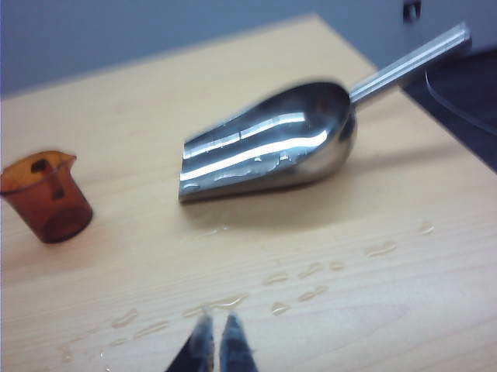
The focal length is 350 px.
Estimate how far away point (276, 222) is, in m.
0.277
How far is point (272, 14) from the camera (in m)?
1.586
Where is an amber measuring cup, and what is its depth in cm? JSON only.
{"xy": [46, 198], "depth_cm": 28.6}
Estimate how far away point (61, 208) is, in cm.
29.7
